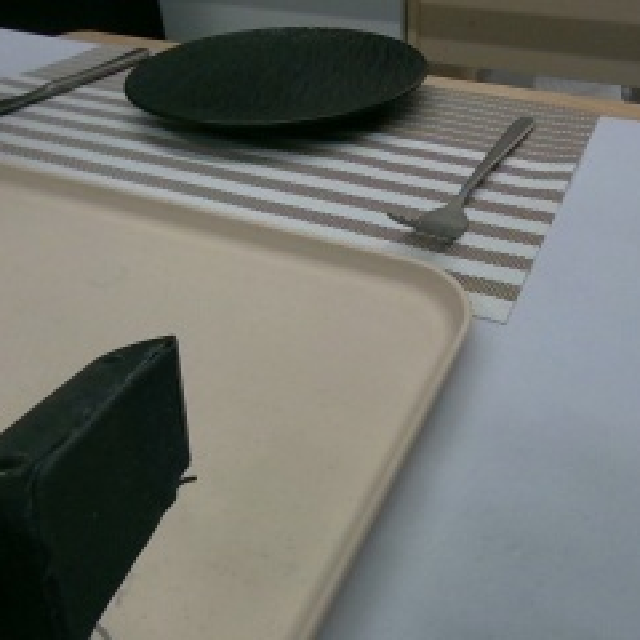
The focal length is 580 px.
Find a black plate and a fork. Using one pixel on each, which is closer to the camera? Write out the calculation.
Black plate: at (286, 76), depth ≈ 42.8 cm
Fork: at (444, 222), depth ≈ 28.0 cm
Comparison: 28.0 < 42.8
Closer to the camera: fork
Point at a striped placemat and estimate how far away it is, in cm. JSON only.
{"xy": [318, 185], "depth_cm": 31.6}
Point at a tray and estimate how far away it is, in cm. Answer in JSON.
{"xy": [9, 270], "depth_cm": 25.3}
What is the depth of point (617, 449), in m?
0.181
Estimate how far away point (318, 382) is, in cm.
20.0
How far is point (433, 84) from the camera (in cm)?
48.7
